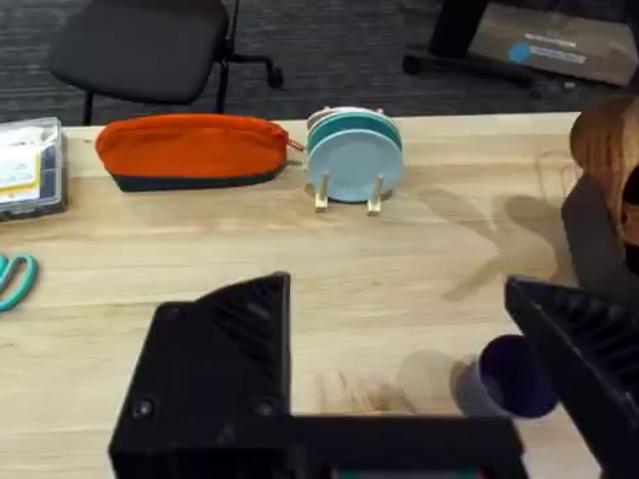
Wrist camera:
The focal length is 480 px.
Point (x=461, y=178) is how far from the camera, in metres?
That's 0.671 metres.
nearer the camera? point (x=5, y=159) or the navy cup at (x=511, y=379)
The navy cup at (x=511, y=379) is closer to the camera.
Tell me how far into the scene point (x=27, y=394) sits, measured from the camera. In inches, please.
It's roughly 19.8 inches from the lens.
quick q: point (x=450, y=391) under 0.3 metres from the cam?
nope
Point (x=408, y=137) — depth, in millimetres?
About 698 millimetres.
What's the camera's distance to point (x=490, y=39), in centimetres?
The depth is 192.3 centimetres.
